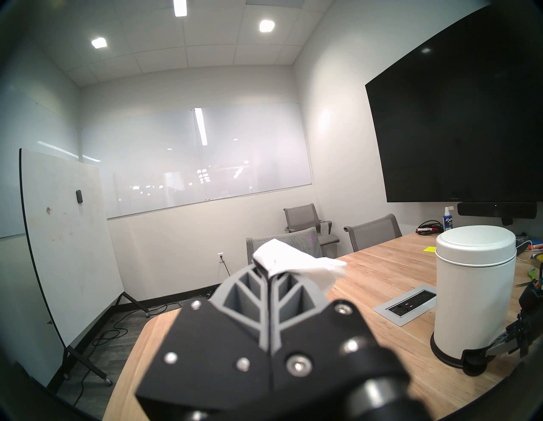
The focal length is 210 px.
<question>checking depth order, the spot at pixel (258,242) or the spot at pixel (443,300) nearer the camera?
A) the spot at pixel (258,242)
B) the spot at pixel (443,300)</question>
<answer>B)</answer>
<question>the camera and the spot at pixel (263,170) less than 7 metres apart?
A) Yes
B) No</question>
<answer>A)</answer>
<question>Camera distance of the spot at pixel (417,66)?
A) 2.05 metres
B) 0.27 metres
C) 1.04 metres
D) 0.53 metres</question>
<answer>C)</answer>
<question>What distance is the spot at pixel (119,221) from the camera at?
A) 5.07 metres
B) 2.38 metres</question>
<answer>B)</answer>
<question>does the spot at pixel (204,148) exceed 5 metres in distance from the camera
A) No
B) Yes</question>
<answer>A)</answer>
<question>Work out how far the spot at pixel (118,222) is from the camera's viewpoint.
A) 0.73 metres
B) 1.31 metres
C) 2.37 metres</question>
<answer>C)</answer>
